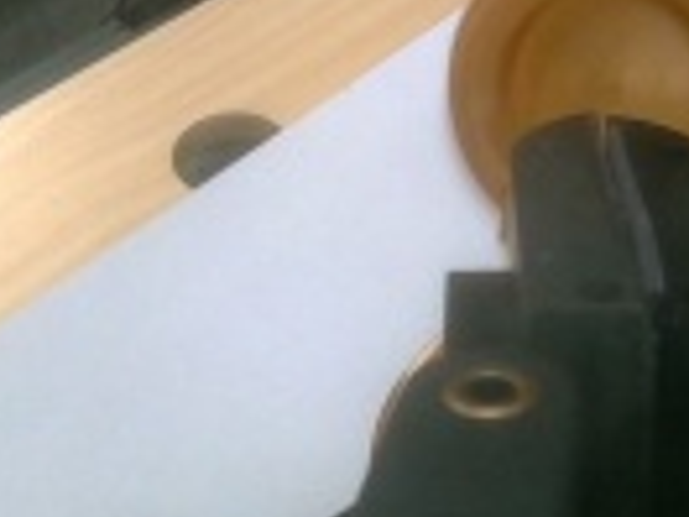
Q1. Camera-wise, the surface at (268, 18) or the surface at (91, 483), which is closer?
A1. The surface at (91, 483).

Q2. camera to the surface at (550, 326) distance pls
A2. 81 mm.

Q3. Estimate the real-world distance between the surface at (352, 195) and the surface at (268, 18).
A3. 135 mm.

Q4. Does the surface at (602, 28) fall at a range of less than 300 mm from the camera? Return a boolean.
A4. True

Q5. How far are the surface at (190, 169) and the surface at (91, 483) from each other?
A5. 151 mm.

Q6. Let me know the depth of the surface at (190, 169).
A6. 479 mm.

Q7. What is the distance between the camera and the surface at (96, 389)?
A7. 392 mm.

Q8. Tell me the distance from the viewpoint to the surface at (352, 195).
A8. 446 mm.

